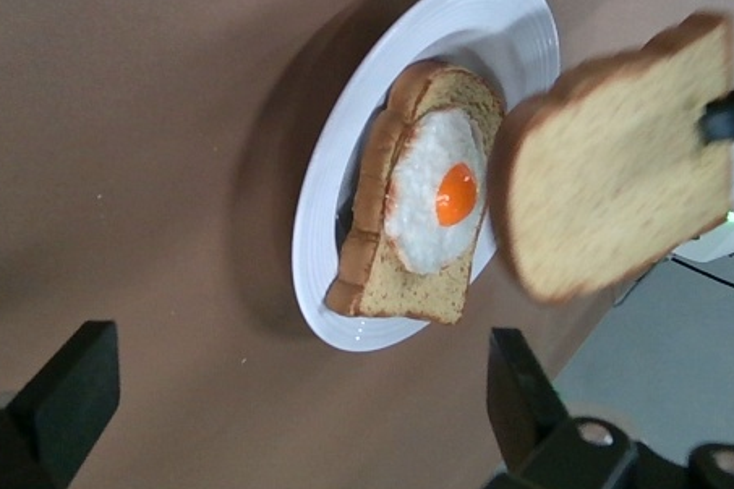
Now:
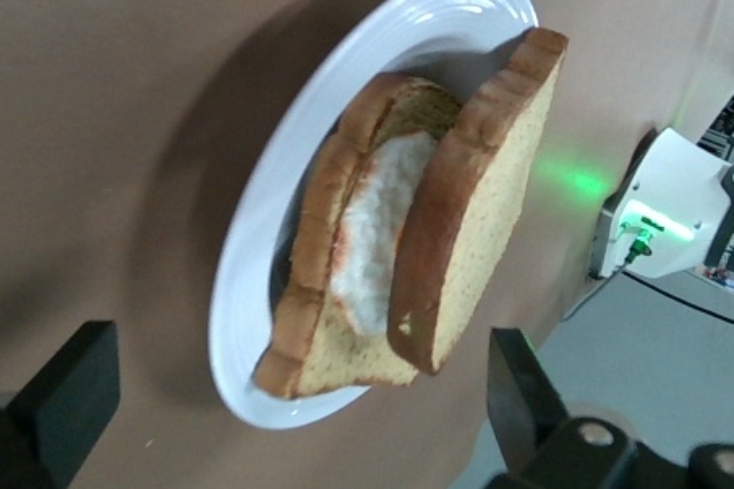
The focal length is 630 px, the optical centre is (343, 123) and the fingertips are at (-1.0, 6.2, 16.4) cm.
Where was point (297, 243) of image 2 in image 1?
[357, 197]
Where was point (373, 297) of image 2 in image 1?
[419, 240]
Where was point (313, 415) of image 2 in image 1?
[377, 343]
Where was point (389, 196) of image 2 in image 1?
[429, 158]
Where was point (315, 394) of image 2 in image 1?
[374, 316]
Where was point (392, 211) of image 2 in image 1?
[432, 170]
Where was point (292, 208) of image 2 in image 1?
[351, 170]
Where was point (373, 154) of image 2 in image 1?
[415, 124]
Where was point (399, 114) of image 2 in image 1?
[435, 92]
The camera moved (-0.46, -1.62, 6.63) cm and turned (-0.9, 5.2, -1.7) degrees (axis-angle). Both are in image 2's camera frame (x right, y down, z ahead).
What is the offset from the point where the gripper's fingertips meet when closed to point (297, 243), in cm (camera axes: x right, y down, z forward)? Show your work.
Same point in image 1: (357, 197)
Lens distortion: small
With the camera's turn undone = (357, 197) rotated by (0.9, -5.2, 1.7) degrees = (298, 187)
Shift in y = 187 - 243 = -56 px
Pixels from centre = 187 - 123 = 64 px
Depth = (focal length * move down - pixels from centre * move ahead) / shift = (630 * (-1.62) - 64 * 6.63) / (-56) = (-1020.6 - 424.32) / (-56) = -1444.92 / (-56) = 25.8 cm
Right of the camera = (x - centre x) * depth / focal length = (297 - 343) * 25.8 / 630 = -1.9 cm
Down from the camera = (y - centre y) * depth / focal length = (243 - 123) * 25.8 / 630 = 4.9 cm
From the fingertips = (right, down, depth) - fingertips = (-1.9, 4.9, 25.8) - (-1.0, 6.2, 16.4) = (-0.9, -1.3, 9.4) cm
Would closing now pinch that exact spot? no
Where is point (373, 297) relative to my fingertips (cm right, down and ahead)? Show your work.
Same point in image 1: (419, 240)
Lens distortion: small
With the camera's turn undone = (419, 240) rotated by (0.9, -5.2, 1.7) degrees = (358, 230)
Shift in y = 230 - 297 = -67 px
Pixels from centre = 230 - 123 = 107 px
Depth = (focal length * move down - pixels from centre * move ahead) / shift = (630 * (-1.62) - 107 * 6.63) / (-67) = (-1020.6 - 709.41) / (-67) = -1730.01 / (-67) = 25.8 cm
Right of the camera = (x - centre x) * depth / focal length = (373 - 343) * 25.8 / 630 = 1.2 cm
Down from the camera = (y - centre y) * depth / focal length = (297 - 123) * 25.8 / 630 = 7.1 cm
From the fingertips = (right, down, depth) - fingertips = (1.2, 7.1, 25.8) - (-1.0, 6.2, 16.4) = (2.2, 0.9, 9.4) cm
Would closing now pinch that exact spot? no
